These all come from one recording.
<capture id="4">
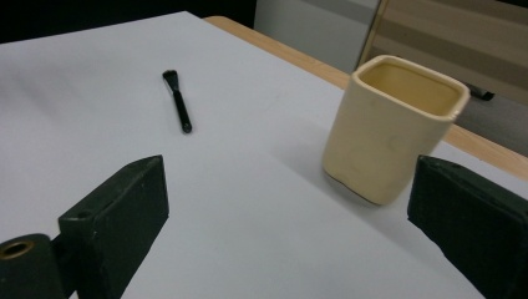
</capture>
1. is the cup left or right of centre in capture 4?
right
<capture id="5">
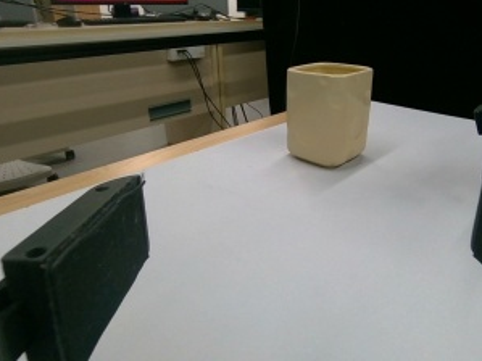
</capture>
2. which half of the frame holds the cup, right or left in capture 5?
right
